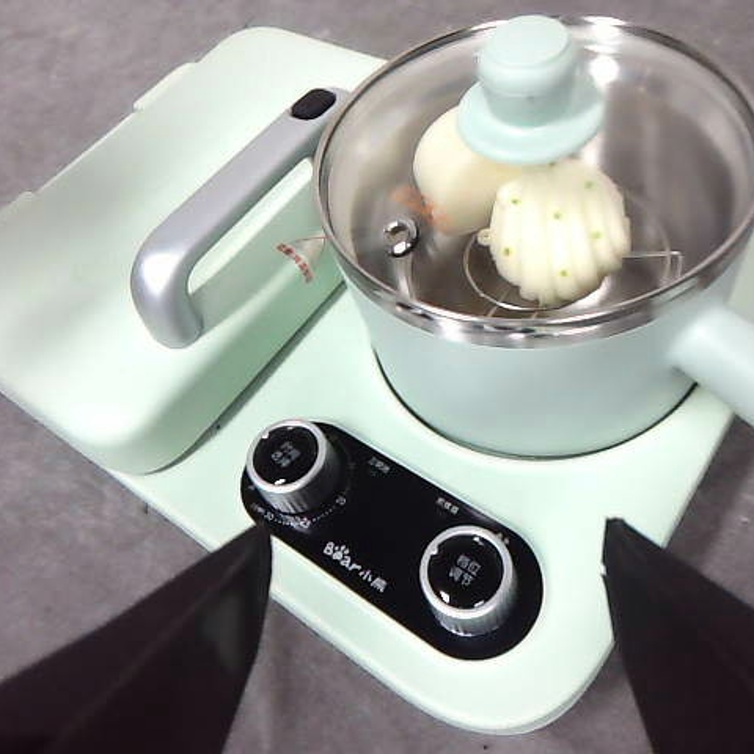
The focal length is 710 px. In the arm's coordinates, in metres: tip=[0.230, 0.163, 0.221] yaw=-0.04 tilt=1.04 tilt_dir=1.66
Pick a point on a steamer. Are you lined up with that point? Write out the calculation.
Steamer: at (547, 368)
Spot straight below the gripper: (520, 726)
Offset right in the image ≈ 0.022 m
Offset up in the image ≈ 0.089 m
Image right, in the arm's axes = (cos(yaw), sin(yaw)) = (cos(-0.04), sin(-0.04)) = (0.999, -0.040)
Image up, in the arm's axes = (-sin(yaw), cos(yaw)) = (0.040, 0.999)
Move = offset right * image right + offset up * image up = 0.022 * (0.999, -0.040) + 0.089 * (0.040, 0.999) = (0.026, 0.088) m
New position = tip + move = (0.230, 0.163) + (0.026, 0.088) = (0.256, 0.251) m
Distance to move = sqrt(0.026^2 + 0.088^2) = 0.092 m
Lined up (within 0.02 m)? 0.092 >= 0.02, so no
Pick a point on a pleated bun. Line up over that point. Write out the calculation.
Pleated bun: at (560, 233)
Spot straight below the gripper: (520, 726)
Offset right in the image ≈ 0.032 m
Offset up in the image ≈ 0.149 m
Image right, in the arm's axes = (cos(yaw), sin(yaw)) = (cos(-0.04), sin(-0.04)) = (0.999, -0.040)
Image up, in the arm's axes = (-sin(yaw), cos(yaw)) = (0.040, 0.999)
Move = offset right * image right + offset up * image up = 0.032 * (0.999, -0.040) + 0.149 * (0.040, 0.999) = (0.038, 0.148) m
New position = tip + move = (0.230, 0.163) + (0.038, 0.148) = (0.268, 0.311) m
Distance to move = sqrt(0.038^2 + 0.148^2) = 0.153 m
Lined up already (within 0.02 m)? 0.153 >= 0.02, so no
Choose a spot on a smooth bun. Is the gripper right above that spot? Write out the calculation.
Smooth bun: at (451, 170)
Spot straight below the gripper: (520, 726)
Offset right in the image ≈ -0.007 m
Offset up in the image ≈ 0.191 m
Image right, in the arm's axes = (cos(yaw), sin(yaw)) = (cos(-0.04), sin(-0.04)) = (0.999, -0.040)
Image up, in the arm's axes = (-sin(yaw), cos(yaw)) = (0.040, 0.999)
Move = offset right * image right + offset up * image up = -0.007 * (0.999, -0.040) + 0.191 * (0.040, 0.999) = (0.001, 0.191) m
New position = tip + move = (0.230, 0.163) + (0.001, 0.191) = (0.231, 0.354) m
Distance to move = sqrt(0.001^2 + 0.191^2) = 0.191 m
Lined up (within 0.02 m)? 0.191 >= 0.02, so no
